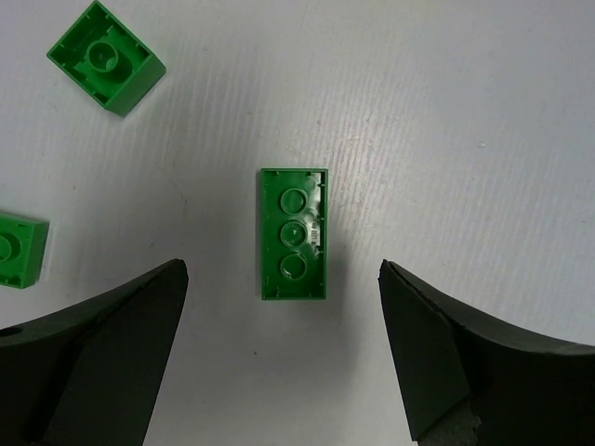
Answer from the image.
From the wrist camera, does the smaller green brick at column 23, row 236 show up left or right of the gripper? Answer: The smaller green brick at column 23, row 236? left.
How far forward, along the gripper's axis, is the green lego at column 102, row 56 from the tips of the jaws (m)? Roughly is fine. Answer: 0.08 m forward.
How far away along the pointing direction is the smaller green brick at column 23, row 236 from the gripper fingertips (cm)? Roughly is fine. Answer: About 2 cm, forward only.
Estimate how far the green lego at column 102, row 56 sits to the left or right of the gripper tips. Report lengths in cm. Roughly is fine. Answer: My estimate is 8 cm to the left.
